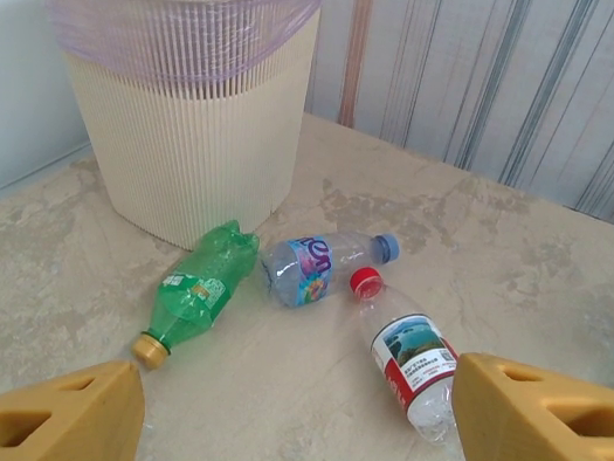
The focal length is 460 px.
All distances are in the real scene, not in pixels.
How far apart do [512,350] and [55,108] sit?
0.707m

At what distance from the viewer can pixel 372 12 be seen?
0.711 metres

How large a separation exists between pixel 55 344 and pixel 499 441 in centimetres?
44.1

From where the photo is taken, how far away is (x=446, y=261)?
0.550m

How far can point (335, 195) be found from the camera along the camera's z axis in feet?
2.053

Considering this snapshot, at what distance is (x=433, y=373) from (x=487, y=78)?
495 mm

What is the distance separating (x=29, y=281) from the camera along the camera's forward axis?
472mm

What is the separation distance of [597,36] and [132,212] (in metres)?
0.623

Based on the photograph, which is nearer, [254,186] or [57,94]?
[254,186]

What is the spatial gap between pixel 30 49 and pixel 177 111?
384mm

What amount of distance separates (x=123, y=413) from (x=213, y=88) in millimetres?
337

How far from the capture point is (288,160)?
0.560m

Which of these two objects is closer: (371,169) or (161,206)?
(161,206)

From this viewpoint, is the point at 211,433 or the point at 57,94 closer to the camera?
the point at 211,433

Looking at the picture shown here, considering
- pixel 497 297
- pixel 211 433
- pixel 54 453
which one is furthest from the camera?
pixel 497 297

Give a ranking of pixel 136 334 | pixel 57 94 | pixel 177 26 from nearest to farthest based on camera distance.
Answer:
pixel 177 26 < pixel 136 334 < pixel 57 94

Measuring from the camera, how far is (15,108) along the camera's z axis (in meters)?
0.629

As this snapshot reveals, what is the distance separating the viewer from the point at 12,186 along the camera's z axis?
0.638 metres

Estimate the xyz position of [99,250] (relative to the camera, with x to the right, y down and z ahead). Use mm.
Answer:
(-236, 23, 512)

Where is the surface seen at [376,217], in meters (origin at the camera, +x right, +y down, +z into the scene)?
(0.089, -0.018, 0.598)

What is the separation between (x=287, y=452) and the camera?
370 millimetres

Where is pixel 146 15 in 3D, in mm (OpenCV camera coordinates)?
(-121, -162, 330)

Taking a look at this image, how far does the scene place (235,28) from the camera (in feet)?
1.154
